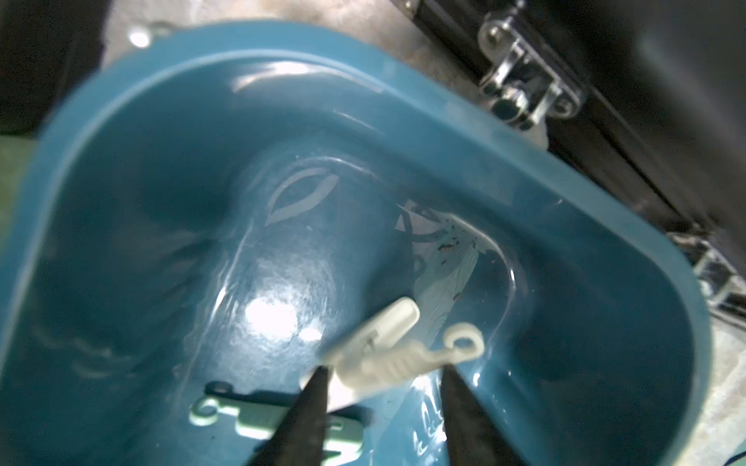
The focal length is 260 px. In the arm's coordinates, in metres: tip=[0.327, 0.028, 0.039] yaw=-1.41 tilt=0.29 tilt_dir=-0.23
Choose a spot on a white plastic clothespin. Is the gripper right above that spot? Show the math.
White plastic clothespin: pixel (383, 342)
Where the gripper would land: (375, 337)
Gap right in the image ≈ 0.004 m
Gap up in the image ≈ -0.003 m
Image right, in the arm's axes = (cos(yaw), sin(yaw)) = (cos(-1.41), sin(-1.41)) = (0.160, -0.987)
Image up, in the arm's axes = (-sin(yaw), cos(yaw)) = (0.987, 0.160)
Move = gap right × image right + gap up × image up = 0.004 × (0.160, -0.987) + (-0.003) × (0.987, 0.160) = (-0.002, -0.004) m
Target = tip + move = (0.327, 0.028) + (-0.002, -0.004) = (0.325, 0.024) m
Distance to move = √((-0.002)² + (-0.004)²) = 0.004 m
Lined up (within 0.02 m)? 0.004 < 0.02, so yes
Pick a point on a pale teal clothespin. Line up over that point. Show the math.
Pale teal clothespin: pixel (250, 415)
Where the gripper would land: (375, 337)
Gap right in the image ≈ -0.058 m
Gap up in the image ≈ -0.034 m
Image right, in the arm's axes = (cos(yaw), sin(yaw)) = (cos(-1.41), sin(-1.41)) = (0.160, -0.987)
Image up, in the arm's axes = (-sin(yaw), cos(yaw)) = (0.987, 0.160)
Move = gap right × image right + gap up × image up = -0.058 × (0.160, -0.987) + (-0.034) × (0.987, 0.160) = (-0.043, 0.052) m
Target = tip + move = (0.327, 0.028) + (-0.043, 0.052) = (0.284, 0.080) m
Distance to move = √((-0.043)² + 0.052²) = 0.067 m
Lined up before moving (within 0.02 m)? 0.067 ≥ 0.02, so no
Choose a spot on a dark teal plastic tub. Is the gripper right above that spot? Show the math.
Dark teal plastic tub: pixel (121, 89)
Where the gripper would land: (375, 337)
Gap right in the image ≈ -0.050 m
Gap up in the image ≈ 0.082 m
Image right, in the arm's axes = (cos(yaw), sin(yaw)) = (cos(-1.41), sin(-1.41)) = (0.160, -0.987)
Image up, in the arm's axes = (-sin(yaw), cos(yaw)) = (0.987, 0.160)
Move = gap right × image right + gap up × image up = -0.050 × (0.160, -0.987) + 0.082 × (0.987, 0.160) = (0.073, 0.062) m
Target = tip + move = (0.327, 0.028) + (0.073, 0.062) = (0.400, 0.090) m
Distance to move = √(0.073² + 0.062²) = 0.096 m
Lined up (within 0.02 m)? 0.096 ≥ 0.02, so no
